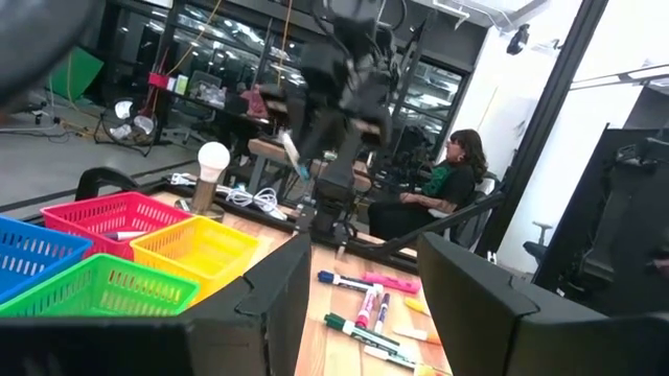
Comparing the surface at [176, 321] and the surface at [253, 271], the smaller distance from the camera belongs to the surface at [176, 321].
Between the surface at [323, 172] and the surface at [348, 28], the nearer to the camera turns out to be the surface at [348, 28].
The photo places the surface at [147, 183] at a depth of 0.698m.
Measured point to point, the surface at [147, 183] and the surface at [136, 71] are 4.119m apart.
The distance from the camera to the surface at [136, 71] is 4.009m.
The photo places the surface at [440, 41] at a depth of 4.242m.
